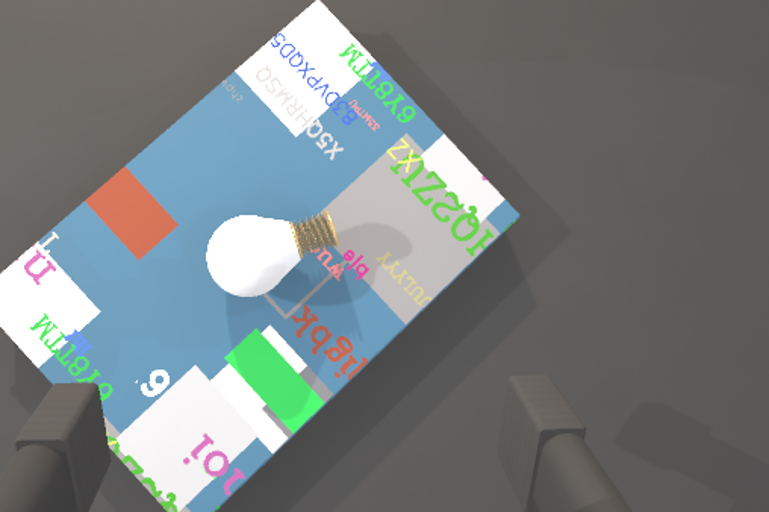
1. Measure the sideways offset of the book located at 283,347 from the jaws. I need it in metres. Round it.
left 0.01 m
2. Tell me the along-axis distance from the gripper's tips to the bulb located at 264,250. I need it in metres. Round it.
~0.09 m
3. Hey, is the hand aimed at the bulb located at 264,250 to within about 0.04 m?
yes
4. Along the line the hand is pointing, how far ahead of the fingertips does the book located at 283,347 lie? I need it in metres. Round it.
~0.10 m
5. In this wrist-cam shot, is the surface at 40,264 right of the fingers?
no
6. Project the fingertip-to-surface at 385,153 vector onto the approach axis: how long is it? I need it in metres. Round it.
~0.14 m
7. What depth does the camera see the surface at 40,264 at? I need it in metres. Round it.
~0.23 m
